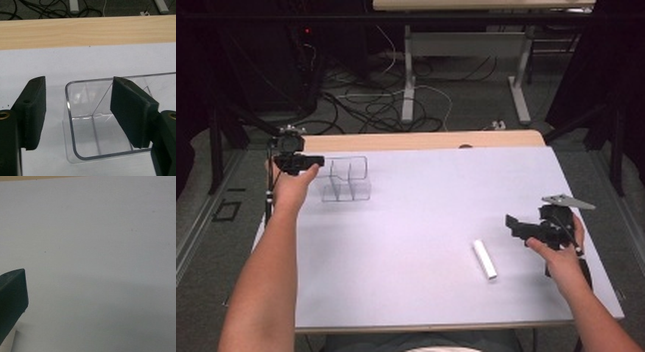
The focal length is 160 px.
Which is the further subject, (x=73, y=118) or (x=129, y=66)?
(x=129, y=66)

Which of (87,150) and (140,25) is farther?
(140,25)

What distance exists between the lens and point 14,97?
0.217 meters

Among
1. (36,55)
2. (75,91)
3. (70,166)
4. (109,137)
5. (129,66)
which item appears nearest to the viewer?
(75,91)

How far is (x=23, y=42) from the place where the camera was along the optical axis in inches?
11.25

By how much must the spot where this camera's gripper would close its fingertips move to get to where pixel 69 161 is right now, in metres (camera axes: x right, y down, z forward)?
(-0.019, 0.089, 0.084)

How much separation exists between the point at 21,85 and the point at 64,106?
0.071m

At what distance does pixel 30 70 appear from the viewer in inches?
9.46

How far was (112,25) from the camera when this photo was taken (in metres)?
0.337

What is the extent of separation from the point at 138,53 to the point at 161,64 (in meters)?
0.043

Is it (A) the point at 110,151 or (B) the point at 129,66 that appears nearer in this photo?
(A) the point at 110,151

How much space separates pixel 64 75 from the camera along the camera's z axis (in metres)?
0.247

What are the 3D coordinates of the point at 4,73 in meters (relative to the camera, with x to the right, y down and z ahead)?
(-0.127, -0.022, 0.230)

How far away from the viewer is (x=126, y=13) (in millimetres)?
1186

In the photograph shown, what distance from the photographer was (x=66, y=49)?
0.270 meters

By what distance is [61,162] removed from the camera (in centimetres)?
19.3

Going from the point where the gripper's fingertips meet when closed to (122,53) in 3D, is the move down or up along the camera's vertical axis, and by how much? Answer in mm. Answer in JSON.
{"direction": "up", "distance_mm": 62}

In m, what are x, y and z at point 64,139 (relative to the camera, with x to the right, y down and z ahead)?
(-0.032, 0.068, 0.206)

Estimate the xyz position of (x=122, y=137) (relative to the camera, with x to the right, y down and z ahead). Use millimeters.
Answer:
(46, 67, 221)

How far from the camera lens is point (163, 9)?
3.755ft

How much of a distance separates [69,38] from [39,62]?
0.090 metres

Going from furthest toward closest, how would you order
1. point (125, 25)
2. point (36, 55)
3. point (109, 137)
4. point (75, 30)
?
point (125, 25)
point (75, 30)
point (36, 55)
point (109, 137)

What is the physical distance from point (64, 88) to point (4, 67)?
101 mm

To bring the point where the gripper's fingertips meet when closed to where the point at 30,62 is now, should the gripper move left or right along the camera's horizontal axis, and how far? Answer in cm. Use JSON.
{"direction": "left", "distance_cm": 8.8}

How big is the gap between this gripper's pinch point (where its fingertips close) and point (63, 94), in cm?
12.6

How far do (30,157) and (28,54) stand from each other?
15.7 cm

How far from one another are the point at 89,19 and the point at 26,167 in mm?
295
